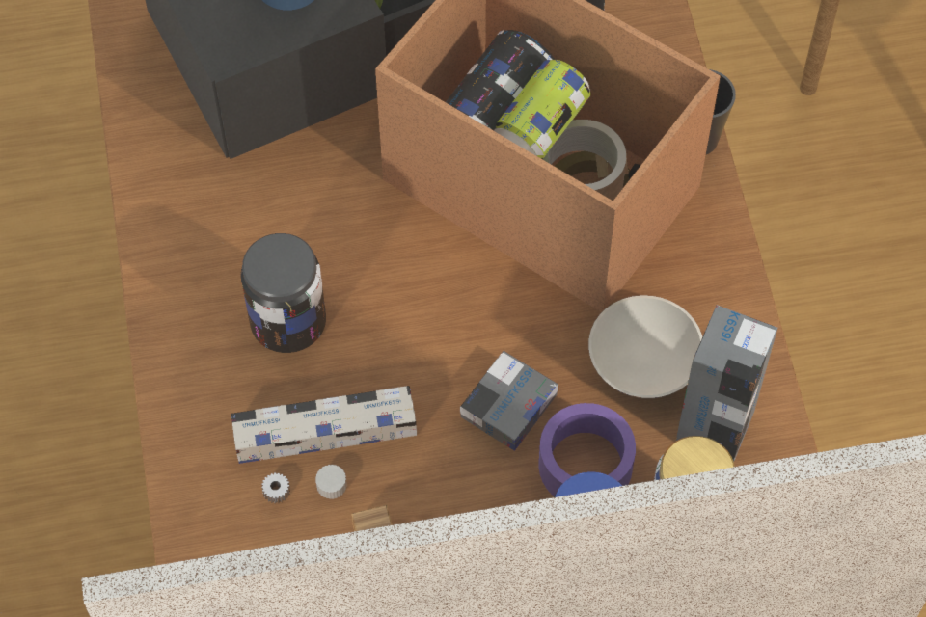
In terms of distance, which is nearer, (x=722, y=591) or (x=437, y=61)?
(x=722, y=591)

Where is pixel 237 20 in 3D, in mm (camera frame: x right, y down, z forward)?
(-248, -317, 2294)

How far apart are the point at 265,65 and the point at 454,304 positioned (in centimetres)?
33.3

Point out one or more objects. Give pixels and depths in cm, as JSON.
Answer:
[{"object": "gear", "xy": [273, 483], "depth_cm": 218.7}, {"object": "jar", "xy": [284, 293], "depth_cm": 216.0}]

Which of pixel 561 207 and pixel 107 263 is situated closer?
pixel 561 207

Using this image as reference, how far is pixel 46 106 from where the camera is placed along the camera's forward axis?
3.389m

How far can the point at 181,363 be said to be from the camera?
226.5 centimetres

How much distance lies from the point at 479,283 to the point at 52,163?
1246 millimetres

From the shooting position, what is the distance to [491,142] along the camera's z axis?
7.052 ft

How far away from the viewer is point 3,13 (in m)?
3.477

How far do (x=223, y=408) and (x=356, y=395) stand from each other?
0.491 ft

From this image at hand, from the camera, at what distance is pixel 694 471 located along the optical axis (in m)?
2.055

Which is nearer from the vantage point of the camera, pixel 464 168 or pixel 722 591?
pixel 722 591

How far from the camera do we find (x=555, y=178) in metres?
2.126

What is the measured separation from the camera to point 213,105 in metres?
2.313

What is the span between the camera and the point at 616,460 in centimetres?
220.9

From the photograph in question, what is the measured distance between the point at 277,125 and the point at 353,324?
260 millimetres

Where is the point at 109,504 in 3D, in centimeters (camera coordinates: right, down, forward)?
(-51.9, 28.8, 305.6)
